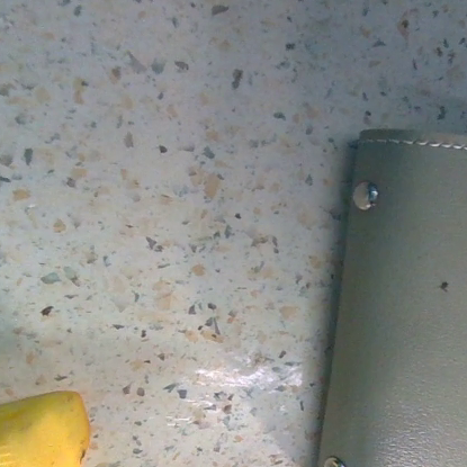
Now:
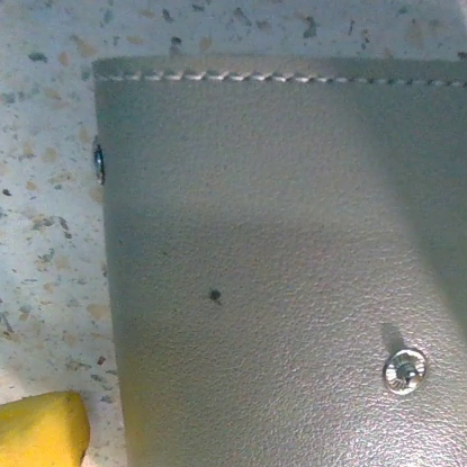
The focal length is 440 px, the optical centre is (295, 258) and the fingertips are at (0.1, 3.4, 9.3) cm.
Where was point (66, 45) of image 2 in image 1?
[300, 109]
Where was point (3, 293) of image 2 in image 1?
[218, 300]
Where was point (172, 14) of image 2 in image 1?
[368, 95]
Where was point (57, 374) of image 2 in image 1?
[247, 369]
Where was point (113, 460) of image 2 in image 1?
[275, 443]
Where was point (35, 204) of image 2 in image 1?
[257, 225]
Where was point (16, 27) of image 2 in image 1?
[269, 94]
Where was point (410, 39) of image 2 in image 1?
out of view
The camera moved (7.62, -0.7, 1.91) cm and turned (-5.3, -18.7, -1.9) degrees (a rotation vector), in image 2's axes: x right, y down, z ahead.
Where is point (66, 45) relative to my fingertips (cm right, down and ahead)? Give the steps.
Match in image 1: (300, 109)
Lens distortion: small
Without the rotation = (300, 109) rotated by (5.3, 18.7, 1.9) degrees = (459, 53)
Shift in x = 459 - 66 = 393 px
Pixels from centre = 459 - 295 = 164 px
Depth = (focal length * move right - pixels from centre * move ahead) / shift = (440 * 7.62 - 164 * 1.91) / 393 = (3352.8 - 313.24) / 393 = 3039.56 / 393 = 7.7 cm
Right of the camera = (x - centre x) * depth / focal length = (66 - 295) * 7.7 / 440 = -4.0 cm
Down from the camera = (y - centre y) * depth / focal length = (45 - 258) * 7.7 / 440 = -3.7 cm
Offset = (right, down, depth) - fingertips = (-4.0, -3.7, 7.7) - (0.1, 3.4, 9.3) = (-4.1, -7.1, -1.6) cm
Between the fingers? no
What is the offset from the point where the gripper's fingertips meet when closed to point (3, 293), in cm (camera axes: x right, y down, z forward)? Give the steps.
Match in image 1: (218, 300)
Lens distortion: small
Without the rotation = (218, 300) rotated by (5.3, 18.7, 1.9) degrees = (362, 259)
Shift in x = 362 - 3 = 359 px
Pixels from centre = 362 - 295 = 67 px
Depth = (focal length * move right - pixels from centre * move ahead) / shift = (440 * 7.62 - 67 * 1.91) / 359 = (3352.8 - 127.97) / 359 = 3224.83 / 359 = 9.0 cm
Right of the camera = (x - centre x) * depth / focal length = (3 - 295) * 9.0 / 440 = -6.0 cm
Down from the camera = (y - centre y) * depth / focal length = (293 - 258) * 9.0 / 440 = 0.7 cm
Offset = (right, down, depth) - fingertips = (-6.0, 0.7, 9.0) - (0.1, 3.4, 9.3) = (-6.1, -2.7, -0.3) cm
Between the fingers? no
